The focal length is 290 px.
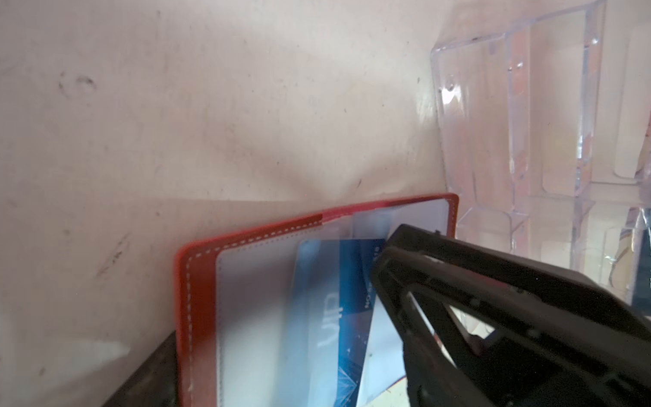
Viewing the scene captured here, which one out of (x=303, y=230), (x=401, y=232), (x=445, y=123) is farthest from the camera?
(x=445, y=123)

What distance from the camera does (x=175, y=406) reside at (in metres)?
0.086

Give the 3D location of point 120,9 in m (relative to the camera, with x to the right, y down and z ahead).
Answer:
(-0.051, -0.045, 0.064)

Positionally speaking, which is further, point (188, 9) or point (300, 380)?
point (300, 380)

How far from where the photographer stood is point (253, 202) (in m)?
0.100

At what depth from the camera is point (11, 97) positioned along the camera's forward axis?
0.185ft

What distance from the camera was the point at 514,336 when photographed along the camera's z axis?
0.312ft

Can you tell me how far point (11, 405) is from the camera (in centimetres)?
7.0

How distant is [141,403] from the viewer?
6.7cm

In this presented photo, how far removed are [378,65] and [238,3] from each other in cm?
6.2

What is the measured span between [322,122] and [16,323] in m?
0.104

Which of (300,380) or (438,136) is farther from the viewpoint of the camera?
(438,136)

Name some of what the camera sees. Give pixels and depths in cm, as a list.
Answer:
- wallet (201, 287): 8.9 cm

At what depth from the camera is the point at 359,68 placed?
0.375ft

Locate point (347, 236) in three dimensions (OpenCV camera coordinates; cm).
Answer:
(0.9, 1.3, 12.5)

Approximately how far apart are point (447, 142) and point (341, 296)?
0.099 meters

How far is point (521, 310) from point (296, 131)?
8.7 cm

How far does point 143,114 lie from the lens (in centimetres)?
7.3
